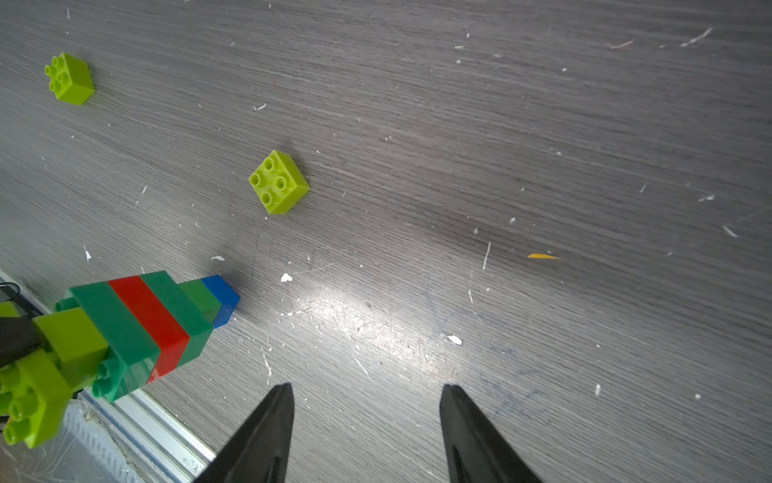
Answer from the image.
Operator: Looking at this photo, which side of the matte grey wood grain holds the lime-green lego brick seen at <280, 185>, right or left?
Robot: Left
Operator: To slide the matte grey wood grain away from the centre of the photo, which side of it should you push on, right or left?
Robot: Left
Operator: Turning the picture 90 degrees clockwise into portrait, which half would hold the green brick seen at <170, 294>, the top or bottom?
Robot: Top
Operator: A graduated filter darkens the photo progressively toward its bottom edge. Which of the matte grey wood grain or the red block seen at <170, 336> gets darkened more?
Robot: The red block
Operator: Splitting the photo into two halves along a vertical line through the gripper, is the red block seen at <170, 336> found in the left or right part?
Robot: Left
